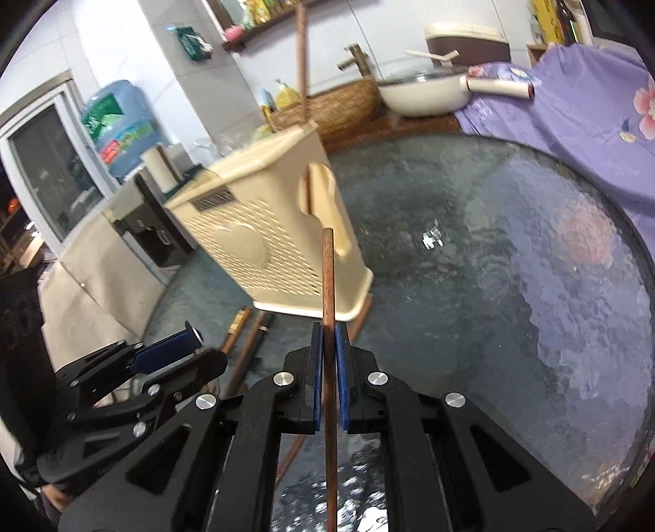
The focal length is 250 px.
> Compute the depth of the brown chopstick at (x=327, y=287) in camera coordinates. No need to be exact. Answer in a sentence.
The brown chopstick at (x=327, y=287) lies at roughly 127 mm from the camera.
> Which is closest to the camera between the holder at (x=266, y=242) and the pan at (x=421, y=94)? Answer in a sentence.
Between the holder at (x=266, y=242) and the pan at (x=421, y=94), the lens is nearest to the holder.
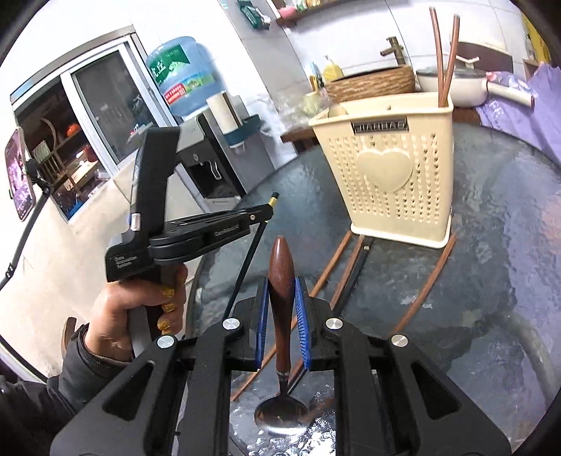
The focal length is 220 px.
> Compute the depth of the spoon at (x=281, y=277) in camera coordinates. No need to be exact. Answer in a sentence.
The spoon at (x=281, y=277) lies at roughly 119 mm from the camera.
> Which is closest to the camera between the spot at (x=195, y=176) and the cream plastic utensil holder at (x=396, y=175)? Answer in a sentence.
Between the spot at (x=195, y=176) and the cream plastic utensil holder at (x=396, y=175), the lens is nearest to the cream plastic utensil holder at (x=396, y=175).
